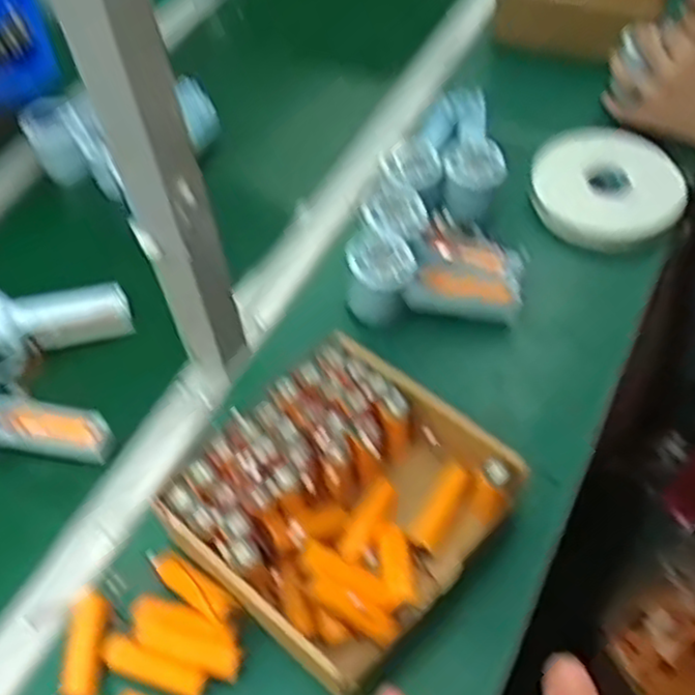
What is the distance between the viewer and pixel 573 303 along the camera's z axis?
0.692m

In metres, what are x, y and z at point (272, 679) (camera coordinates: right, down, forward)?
(-0.052, 0.231, 0.529)

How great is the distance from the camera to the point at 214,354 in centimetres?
65.2

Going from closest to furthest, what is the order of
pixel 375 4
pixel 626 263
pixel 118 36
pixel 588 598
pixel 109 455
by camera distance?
pixel 118 36 < pixel 109 455 < pixel 626 263 < pixel 588 598 < pixel 375 4

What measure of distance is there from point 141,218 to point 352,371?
7.36 inches

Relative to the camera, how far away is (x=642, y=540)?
3.661ft

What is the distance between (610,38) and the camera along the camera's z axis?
0.857 metres

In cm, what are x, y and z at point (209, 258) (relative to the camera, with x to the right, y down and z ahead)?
(-10.3, -6.6, 59.0)

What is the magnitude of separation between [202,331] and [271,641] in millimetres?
248

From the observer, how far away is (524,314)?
0.697m

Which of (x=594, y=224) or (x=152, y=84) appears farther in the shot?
(x=594, y=224)

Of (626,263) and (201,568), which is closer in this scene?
(201,568)

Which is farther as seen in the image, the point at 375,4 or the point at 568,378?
the point at 375,4

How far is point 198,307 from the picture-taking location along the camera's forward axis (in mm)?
606

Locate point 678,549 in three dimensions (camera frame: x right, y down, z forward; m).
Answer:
(0.482, 0.294, 1.121)

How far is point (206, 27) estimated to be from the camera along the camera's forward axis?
1158mm

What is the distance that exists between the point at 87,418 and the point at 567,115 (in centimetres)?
61.2

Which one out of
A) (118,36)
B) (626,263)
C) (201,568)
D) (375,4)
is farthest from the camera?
(375,4)

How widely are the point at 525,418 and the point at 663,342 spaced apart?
744mm

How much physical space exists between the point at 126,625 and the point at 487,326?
0.389 m

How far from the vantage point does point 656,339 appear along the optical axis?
1273 mm

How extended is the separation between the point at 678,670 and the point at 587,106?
2.530ft

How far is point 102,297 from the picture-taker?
2.336 ft
